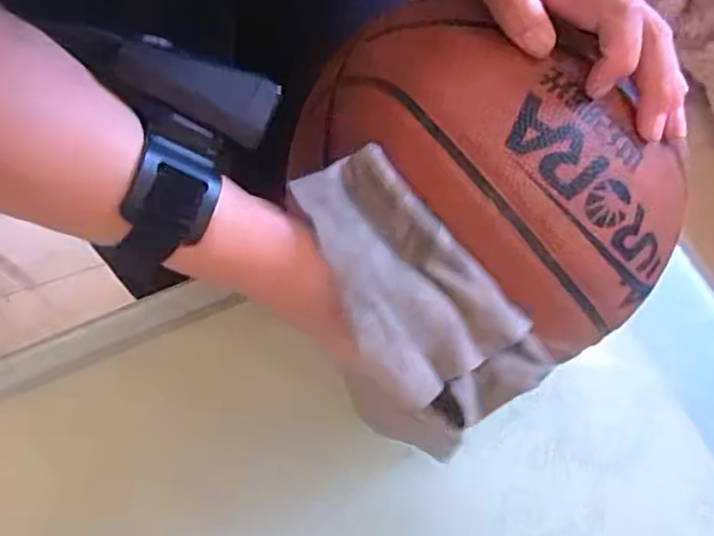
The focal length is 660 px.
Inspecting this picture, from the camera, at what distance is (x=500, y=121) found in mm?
308

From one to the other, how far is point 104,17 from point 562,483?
1.378 ft

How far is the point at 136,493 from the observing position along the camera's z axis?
518mm

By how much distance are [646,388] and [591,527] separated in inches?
4.29

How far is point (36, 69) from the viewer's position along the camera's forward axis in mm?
267

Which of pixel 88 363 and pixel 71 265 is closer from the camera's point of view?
pixel 88 363

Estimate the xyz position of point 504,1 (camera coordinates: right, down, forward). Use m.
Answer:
(0.070, -0.127, 0.316)

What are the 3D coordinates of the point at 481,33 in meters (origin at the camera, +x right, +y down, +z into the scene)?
(0.060, -0.114, 0.322)

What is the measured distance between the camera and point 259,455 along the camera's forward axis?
53.1 centimetres

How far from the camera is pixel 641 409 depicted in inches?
19.07

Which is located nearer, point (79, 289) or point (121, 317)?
point (121, 317)

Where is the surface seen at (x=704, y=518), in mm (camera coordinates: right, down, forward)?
(237, 171, 459)

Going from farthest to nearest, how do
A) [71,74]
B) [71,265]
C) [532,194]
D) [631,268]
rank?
[71,265], [631,268], [532,194], [71,74]

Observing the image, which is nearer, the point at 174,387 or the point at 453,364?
the point at 453,364

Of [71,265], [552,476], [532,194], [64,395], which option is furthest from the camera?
[71,265]

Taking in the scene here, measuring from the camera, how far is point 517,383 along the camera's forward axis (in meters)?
0.308

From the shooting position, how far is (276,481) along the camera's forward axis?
524 mm

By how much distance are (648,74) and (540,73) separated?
1.94 inches

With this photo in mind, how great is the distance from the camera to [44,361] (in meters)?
0.512

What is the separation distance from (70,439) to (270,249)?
0.223 m

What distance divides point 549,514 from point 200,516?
265mm

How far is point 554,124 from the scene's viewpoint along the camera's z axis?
30.7cm

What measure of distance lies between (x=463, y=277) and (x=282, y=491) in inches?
11.69
